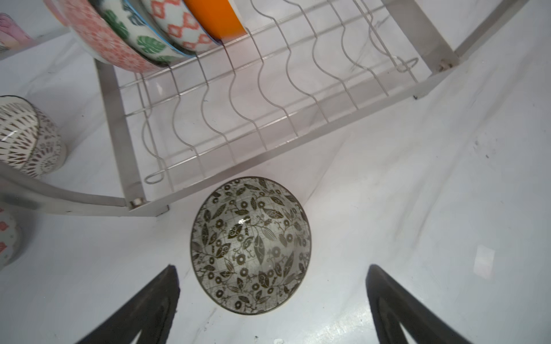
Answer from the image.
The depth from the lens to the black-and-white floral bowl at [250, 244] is 23.6 centimeters.
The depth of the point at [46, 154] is 23.5 centimeters.
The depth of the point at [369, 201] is 24.1 centimeters.
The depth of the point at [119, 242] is 25.1 centimeters.
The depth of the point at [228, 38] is 23.9 centimeters.
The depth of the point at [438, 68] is 21.4 centimeters.
